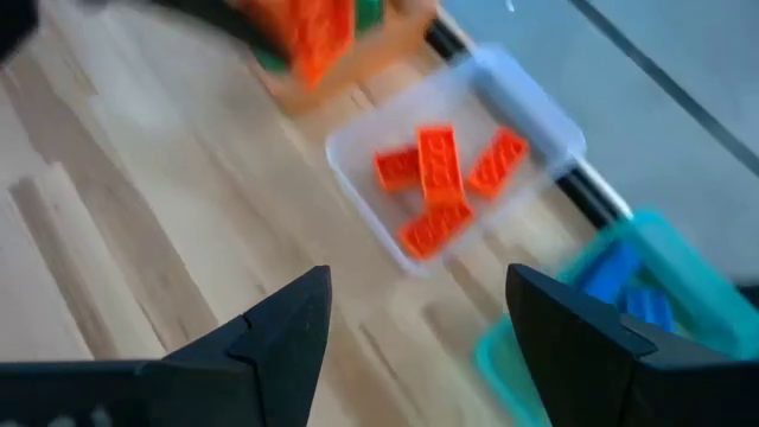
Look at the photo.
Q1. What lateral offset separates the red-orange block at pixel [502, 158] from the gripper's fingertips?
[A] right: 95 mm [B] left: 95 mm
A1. [A] right: 95 mm

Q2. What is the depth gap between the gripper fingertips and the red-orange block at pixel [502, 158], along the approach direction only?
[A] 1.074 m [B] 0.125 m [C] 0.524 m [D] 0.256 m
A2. [D] 0.256 m

